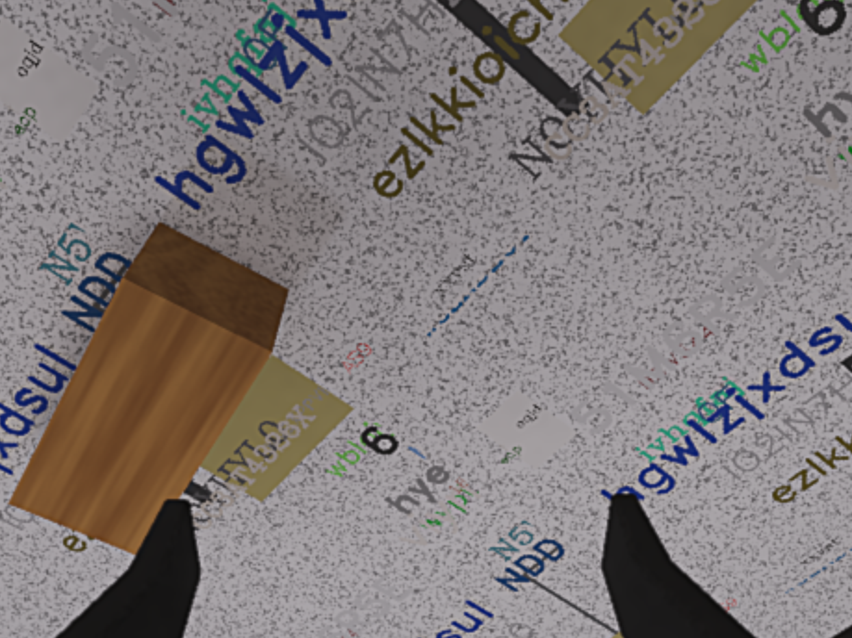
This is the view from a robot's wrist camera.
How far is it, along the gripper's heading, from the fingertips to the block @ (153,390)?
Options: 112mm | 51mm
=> 112mm
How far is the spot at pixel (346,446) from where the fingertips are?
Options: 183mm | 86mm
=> 183mm
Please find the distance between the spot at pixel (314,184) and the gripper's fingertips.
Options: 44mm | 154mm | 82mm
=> 154mm
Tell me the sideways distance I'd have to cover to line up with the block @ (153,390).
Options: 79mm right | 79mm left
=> 79mm left
